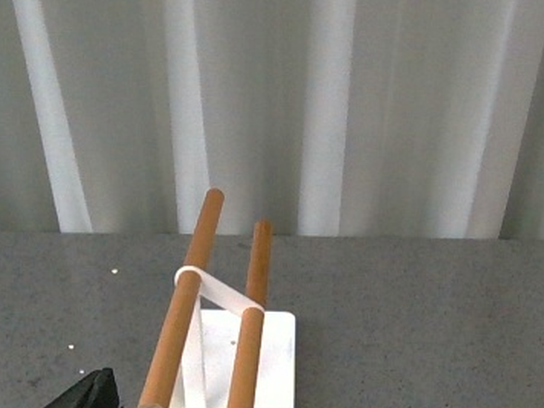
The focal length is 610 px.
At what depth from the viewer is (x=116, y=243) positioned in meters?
0.710

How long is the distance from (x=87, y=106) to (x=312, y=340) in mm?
337

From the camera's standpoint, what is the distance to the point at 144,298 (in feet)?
2.005

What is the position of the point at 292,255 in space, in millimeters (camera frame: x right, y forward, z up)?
(24, 689, -60)

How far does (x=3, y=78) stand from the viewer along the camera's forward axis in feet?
2.243

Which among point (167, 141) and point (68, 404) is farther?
point (167, 141)

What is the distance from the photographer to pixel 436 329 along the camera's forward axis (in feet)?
1.864

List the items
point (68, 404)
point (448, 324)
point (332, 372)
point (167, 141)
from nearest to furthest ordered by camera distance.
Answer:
point (68, 404)
point (332, 372)
point (448, 324)
point (167, 141)

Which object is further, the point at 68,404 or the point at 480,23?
the point at 480,23

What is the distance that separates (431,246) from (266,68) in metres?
0.278

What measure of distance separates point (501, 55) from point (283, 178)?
0.878ft

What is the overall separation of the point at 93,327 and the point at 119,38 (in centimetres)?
29.4

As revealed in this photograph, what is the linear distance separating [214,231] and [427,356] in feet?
0.756

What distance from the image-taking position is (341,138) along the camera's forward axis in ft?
2.161

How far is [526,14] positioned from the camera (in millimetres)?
591

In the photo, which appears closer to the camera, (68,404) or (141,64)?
(68,404)

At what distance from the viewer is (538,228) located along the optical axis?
0.746m

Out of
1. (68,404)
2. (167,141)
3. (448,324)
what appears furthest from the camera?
(167,141)

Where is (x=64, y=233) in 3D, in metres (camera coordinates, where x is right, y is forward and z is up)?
(-0.243, 0.731, -0.036)

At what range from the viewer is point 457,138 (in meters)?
0.678

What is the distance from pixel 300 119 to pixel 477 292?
0.265 m

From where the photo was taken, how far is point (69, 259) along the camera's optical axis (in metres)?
0.678

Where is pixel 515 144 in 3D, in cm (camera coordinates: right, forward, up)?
(26.9, 66.8, 6.5)
